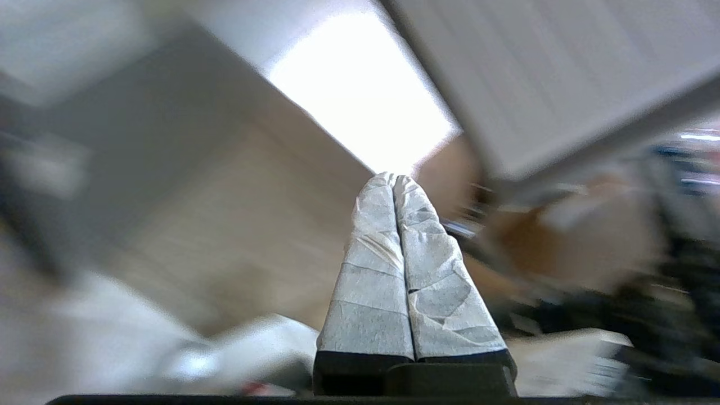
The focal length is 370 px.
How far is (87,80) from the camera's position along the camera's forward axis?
1.221ft

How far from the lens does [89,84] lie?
1.230 ft

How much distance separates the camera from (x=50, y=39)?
362 mm

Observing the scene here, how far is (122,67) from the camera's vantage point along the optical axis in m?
0.407
